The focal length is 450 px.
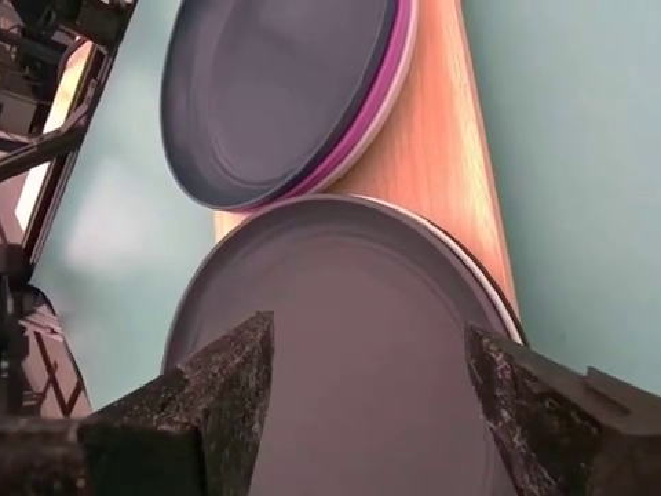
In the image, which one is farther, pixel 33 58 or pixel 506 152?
pixel 33 58

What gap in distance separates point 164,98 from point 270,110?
96 mm

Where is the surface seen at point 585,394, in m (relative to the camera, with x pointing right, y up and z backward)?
(0.038, -0.022, -0.066)

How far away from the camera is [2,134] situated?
7.468ft

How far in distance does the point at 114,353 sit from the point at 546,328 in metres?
0.42

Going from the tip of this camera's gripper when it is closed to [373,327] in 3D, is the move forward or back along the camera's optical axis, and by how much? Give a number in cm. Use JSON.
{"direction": "forward", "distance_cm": 9.5}

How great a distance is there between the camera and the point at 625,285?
0.21 meters

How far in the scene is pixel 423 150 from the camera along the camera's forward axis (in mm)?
235

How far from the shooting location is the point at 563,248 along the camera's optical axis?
0.23 meters

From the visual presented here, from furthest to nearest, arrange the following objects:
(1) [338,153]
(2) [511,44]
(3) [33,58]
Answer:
(3) [33,58] → (2) [511,44] → (1) [338,153]

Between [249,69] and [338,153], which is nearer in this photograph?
[338,153]

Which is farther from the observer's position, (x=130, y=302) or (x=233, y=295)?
(x=130, y=302)

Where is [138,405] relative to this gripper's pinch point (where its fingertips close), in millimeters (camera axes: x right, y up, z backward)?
(-34, -3, 49)

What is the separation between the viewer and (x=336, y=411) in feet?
0.69

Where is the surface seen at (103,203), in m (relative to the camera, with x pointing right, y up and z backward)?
(-0.262, 0.051, -0.506)

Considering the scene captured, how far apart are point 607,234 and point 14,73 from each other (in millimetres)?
2850

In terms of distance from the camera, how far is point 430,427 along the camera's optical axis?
0.18 metres

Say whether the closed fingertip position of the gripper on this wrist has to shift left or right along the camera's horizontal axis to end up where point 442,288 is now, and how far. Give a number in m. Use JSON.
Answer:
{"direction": "right", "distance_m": 0.037}

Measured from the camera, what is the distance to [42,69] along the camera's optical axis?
2.37m

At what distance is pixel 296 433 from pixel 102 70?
511 mm

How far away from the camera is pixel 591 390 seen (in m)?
0.07

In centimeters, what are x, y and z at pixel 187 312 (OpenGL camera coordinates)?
(-8.1, -3.6, -25.0)

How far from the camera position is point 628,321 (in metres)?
0.20

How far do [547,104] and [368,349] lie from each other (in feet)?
0.53

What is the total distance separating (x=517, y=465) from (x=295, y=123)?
20.6 centimetres

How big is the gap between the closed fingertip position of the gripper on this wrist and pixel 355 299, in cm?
10.2

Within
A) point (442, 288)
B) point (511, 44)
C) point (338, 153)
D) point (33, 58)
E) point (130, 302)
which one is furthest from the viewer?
point (33, 58)
